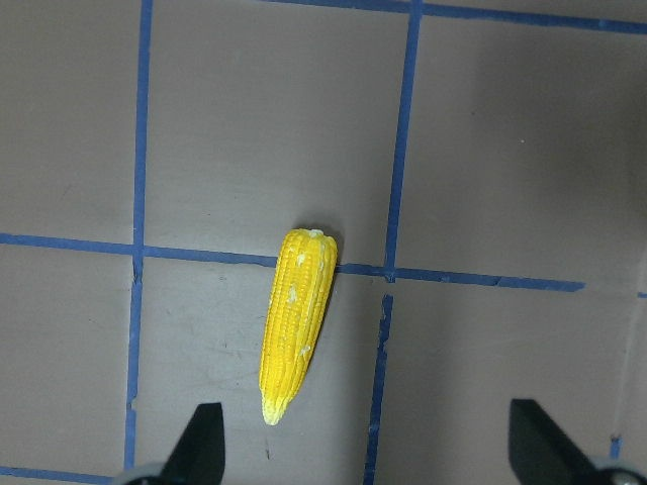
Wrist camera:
### What length does the corn have? Answer in a sentence.
I'd say 184 mm.

### Does the corn have a width larger than 90 mm?
no

